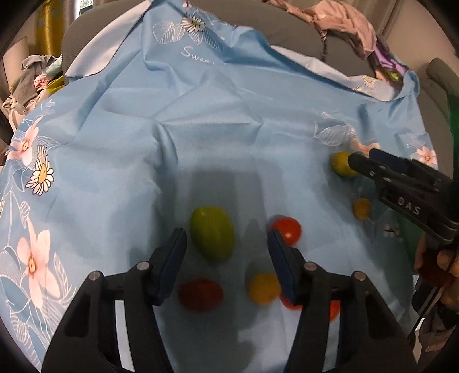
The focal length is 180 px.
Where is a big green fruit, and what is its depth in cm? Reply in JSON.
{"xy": [212, 232], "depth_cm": 11.7}
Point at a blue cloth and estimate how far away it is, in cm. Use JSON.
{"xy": [229, 129], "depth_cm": 17.8}
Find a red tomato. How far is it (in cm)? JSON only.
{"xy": [288, 229], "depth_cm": 13.7}
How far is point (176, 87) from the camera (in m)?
0.229
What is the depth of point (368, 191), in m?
0.193
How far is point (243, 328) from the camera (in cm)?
10.6
